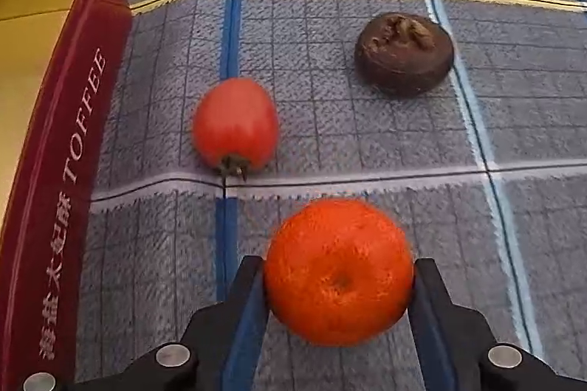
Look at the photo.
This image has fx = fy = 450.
If the arm was aimed at the red fruit near <233, 129> but stopped at the dark wrinkled fruit near <402, 52>, on which side of its target did it miss, right or left?
Right.
Copying the photo's arrangement of the red fruit near <233, 129> and the dark wrinkled fruit near <402, 52> onto a shelf, which side would the red fruit near <233, 129> occupy, left or right?
Left.
Viewing this photo on a small screen that starts at the top and scrolls down, which of the dark wrinkled fruit near <402, 52> or the red fruit near <233, 129> comes into view last?
The red fruit.
